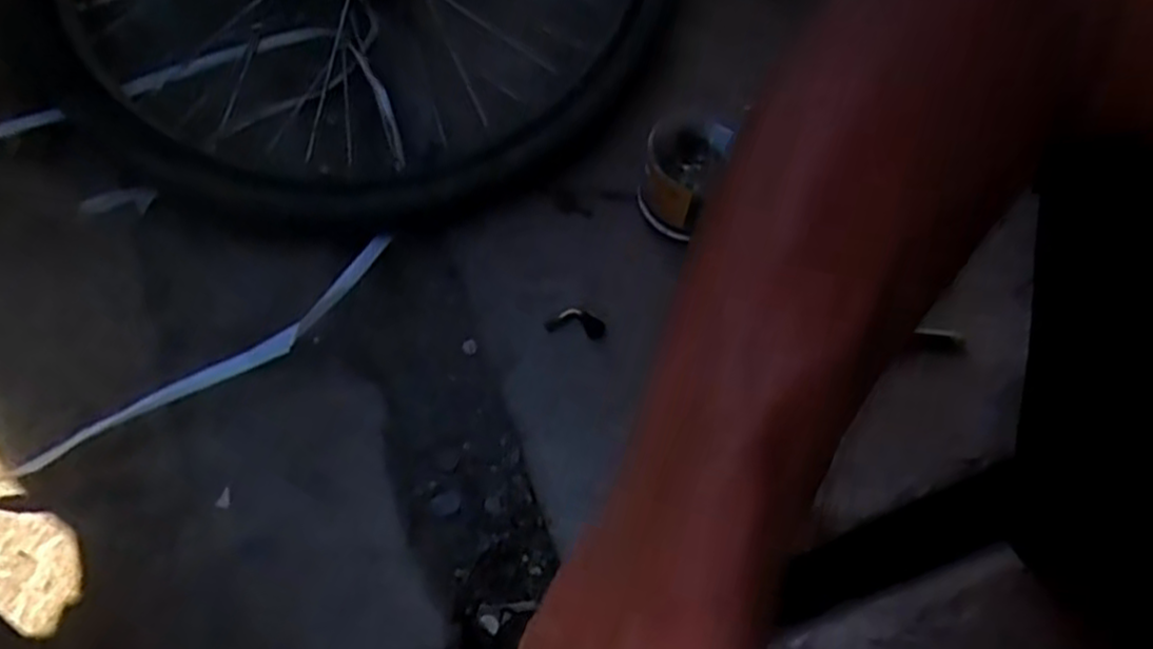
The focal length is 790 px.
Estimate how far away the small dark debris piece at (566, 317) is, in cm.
59.8
